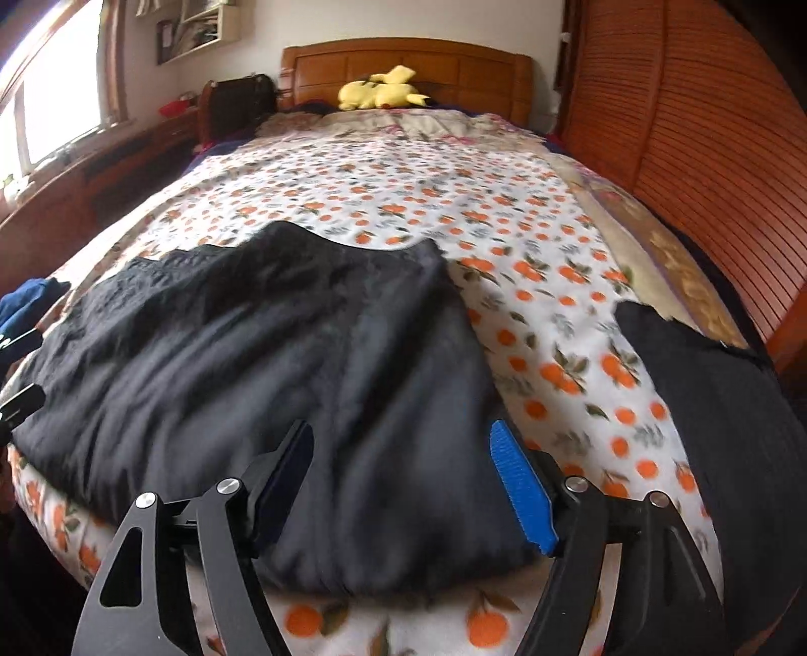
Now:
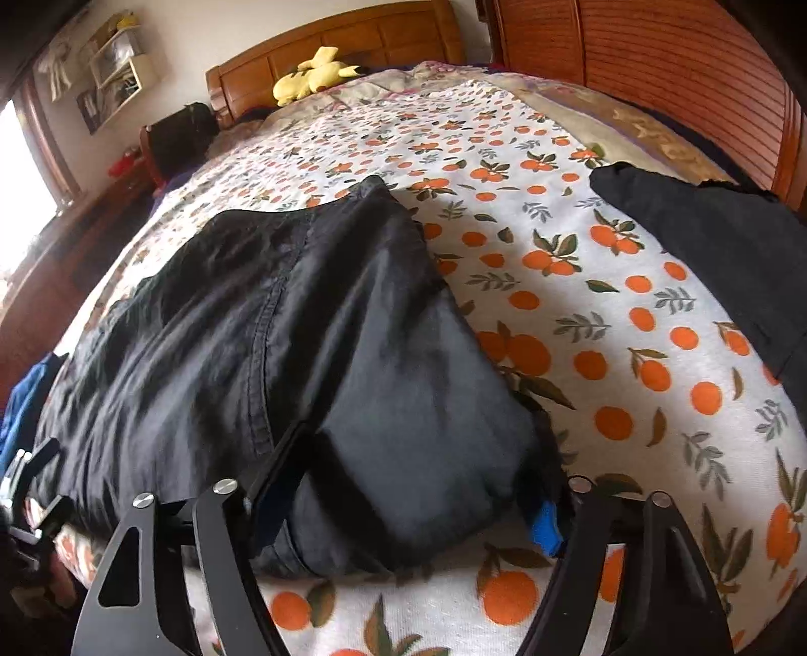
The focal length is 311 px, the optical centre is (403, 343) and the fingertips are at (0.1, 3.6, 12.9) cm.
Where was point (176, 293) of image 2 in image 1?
[225, 296]
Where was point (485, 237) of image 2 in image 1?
[515, 339]
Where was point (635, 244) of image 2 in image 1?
[633, 379]
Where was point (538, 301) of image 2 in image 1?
[545, 412]
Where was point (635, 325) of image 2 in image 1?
[612, 450]
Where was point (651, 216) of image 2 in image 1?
[655, 362]
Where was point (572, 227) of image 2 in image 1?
[587, 349]
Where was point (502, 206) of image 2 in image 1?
[534, 310]
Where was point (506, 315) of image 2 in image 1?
[520, 420]
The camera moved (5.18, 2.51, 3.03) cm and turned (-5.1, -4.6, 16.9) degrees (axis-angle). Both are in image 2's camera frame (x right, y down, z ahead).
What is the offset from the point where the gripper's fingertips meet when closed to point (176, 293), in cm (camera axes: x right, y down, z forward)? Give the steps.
Match in image 1: (225, 296)
Lens distortion: too large to triangulate
Depth by eye ~ 21.5 cm
Right of the camera ~ -19.8 cm
Down from the camera ~ -4.3 cm
From the fingertips = (right, down, depth) - fingertips = (-19.8, -4.3, 21.5) - (0.1, 3.6, 12.9) = (-19.9, -7.9, 8.6) cm
Between the fingers? no
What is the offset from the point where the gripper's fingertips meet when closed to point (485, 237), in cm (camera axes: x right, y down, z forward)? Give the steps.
Match in image 1: (515, 339)
Lens distortion: small
Without the rotation = (515, 339) rotated by (5.1, 4.6, -16.9) degrees = (535, 273)
Parallax in x = 535 - 485 = 50 px
Pixels from centre = 535 - 403 = 132 px
Depth = (focal length * move right - pixels from centre * move ahead) / parallax = (311 * 5.18 - 132 * 3.03) / 50 = (1610.98 - 399.96) / 50 = 1211.02 / 50 = 24.2 cm
Right of the camera ~ 6.8 cm
Down from the camera ~ -8.8 cm
From the fingertips = (right, down, depth) - fingertips = (6.8, -8.8, 24.2) - (0.1, 3.6, 12.9) = (6.7, -12.4, 11.3) cm
Between the fingers? no
